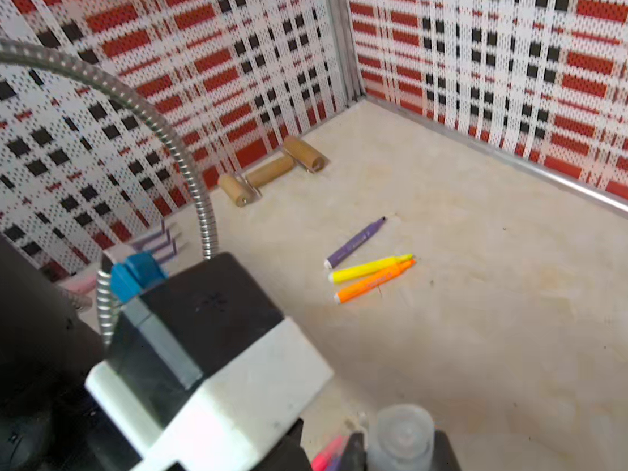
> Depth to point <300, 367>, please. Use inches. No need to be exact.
4 in.
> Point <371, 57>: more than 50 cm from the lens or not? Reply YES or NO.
YES.
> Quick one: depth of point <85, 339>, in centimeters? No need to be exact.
17 cm.
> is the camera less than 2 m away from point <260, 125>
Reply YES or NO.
YES.
